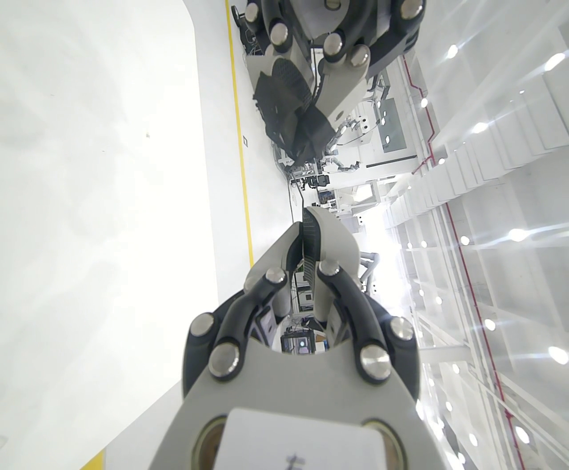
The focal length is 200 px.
Operator: Is pixel (x=166, y=198) nearer to the point the photo was taken from than pixel (x=528, y=231)?
A. Yes
B. No
Robot: A
Operator: How much greater is the camera distance to pixel (x=427, y=304) than to pixel (x=185, y=35)?
A. 5740 centimeters
B. 548 centimeters
C. 2624 centimeters
D. 1199 centimeters
Robot: B
Operator: How far is pixel (x=516, y=421) from where the picture was taken?
A. 578 centimeters
B. 255 centimeters
C. 384 centimeters
D. 169 centimeters
Robot: C
Operator: Distance from pixel (x=166, y=198) to pixel (x=427, y=304)?
A. 279 centimeters
B. 748 centimeters
C. 457 centimeters
Robot: B
Operator: I need to know: is pixel (x=431, y=245) nearer the camera than pixel (x=466, y=171) is?
A. Yes
B. No
Robot: B
Operator: how far is it pixel (x=466, y=171) to pixel (x=528, y=231)
A. 236 centimeters
B. 138 centimeters
C. 691 centimeters
D. 404 centimeters
Robot: B
